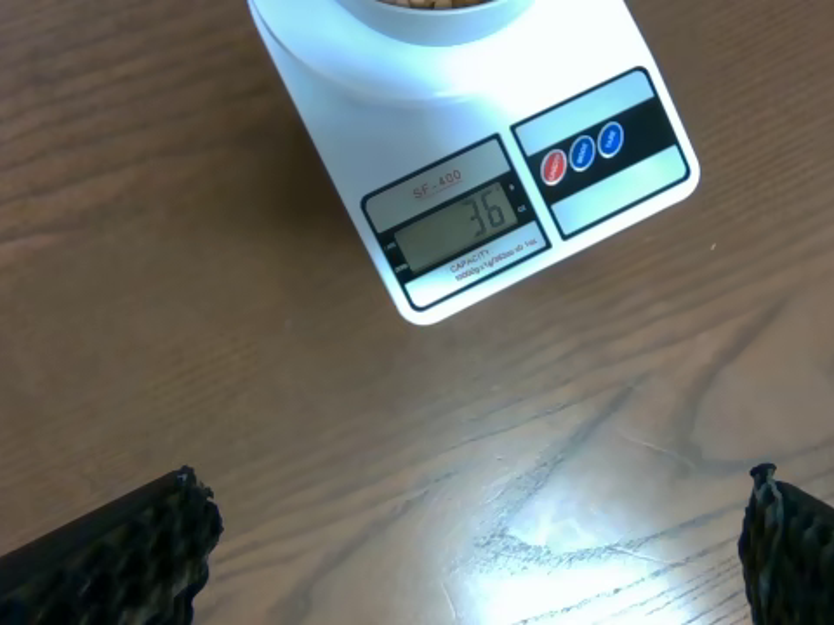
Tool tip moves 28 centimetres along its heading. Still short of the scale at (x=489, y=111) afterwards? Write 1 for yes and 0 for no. 0
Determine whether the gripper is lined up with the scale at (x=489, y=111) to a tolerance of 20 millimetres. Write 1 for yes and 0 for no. 0
